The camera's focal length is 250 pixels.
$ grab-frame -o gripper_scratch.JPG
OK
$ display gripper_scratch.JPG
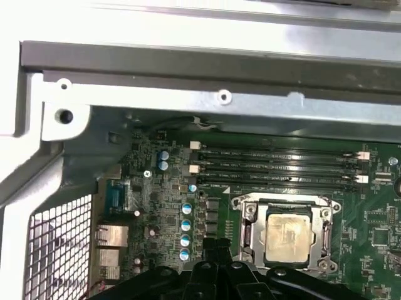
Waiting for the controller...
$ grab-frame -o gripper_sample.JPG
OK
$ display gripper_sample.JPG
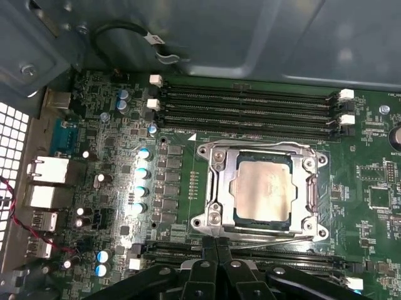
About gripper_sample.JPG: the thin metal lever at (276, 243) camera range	182 mm
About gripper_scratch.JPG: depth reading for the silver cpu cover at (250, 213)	221 mm
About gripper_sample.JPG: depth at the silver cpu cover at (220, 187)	186 mm
